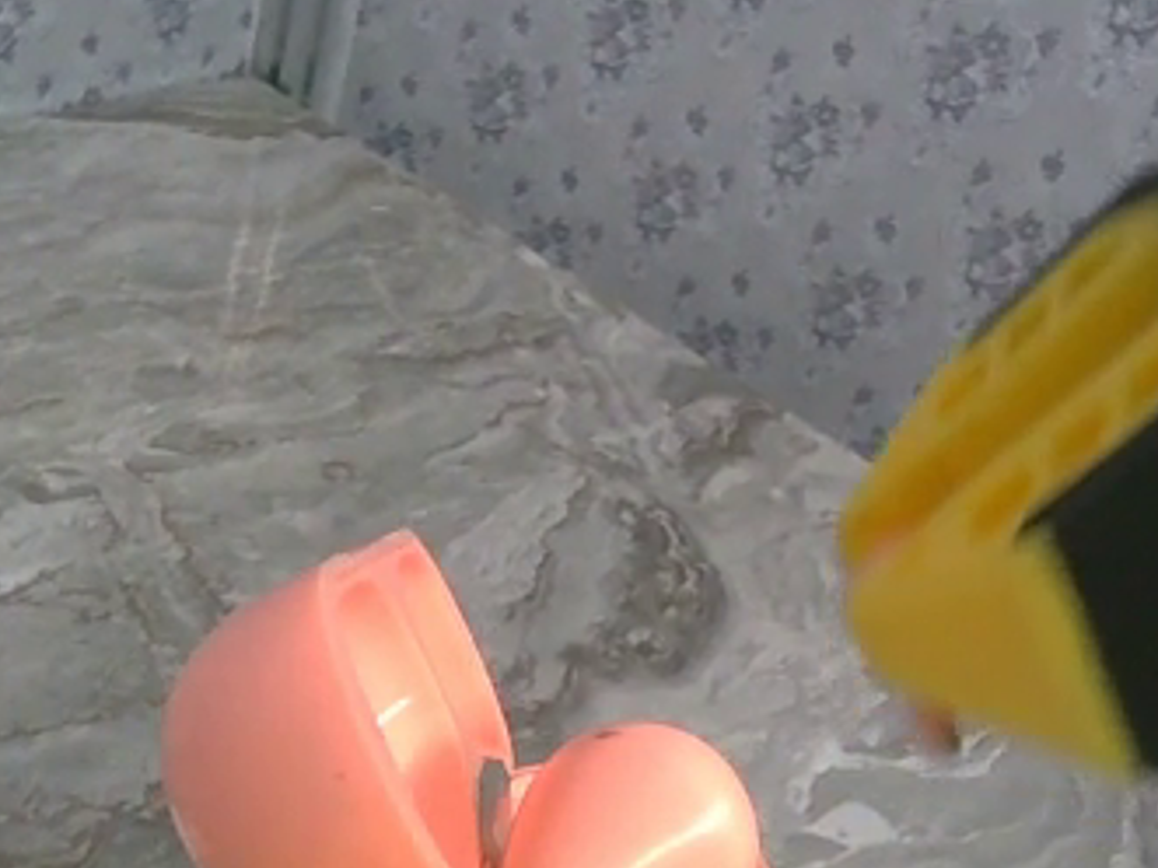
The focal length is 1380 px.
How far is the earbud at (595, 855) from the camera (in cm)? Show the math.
Actual size ≈ 1.5 cm
Opposite edges: (505, 855), (757, 855)
Size in the image = 757 - 505 = 252 px
Depth = focal length * actual size / size in the image = 1380 * 1.5 / 252 = 8.2 cm
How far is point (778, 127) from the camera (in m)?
0.695
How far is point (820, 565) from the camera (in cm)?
59.3
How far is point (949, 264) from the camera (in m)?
0.681
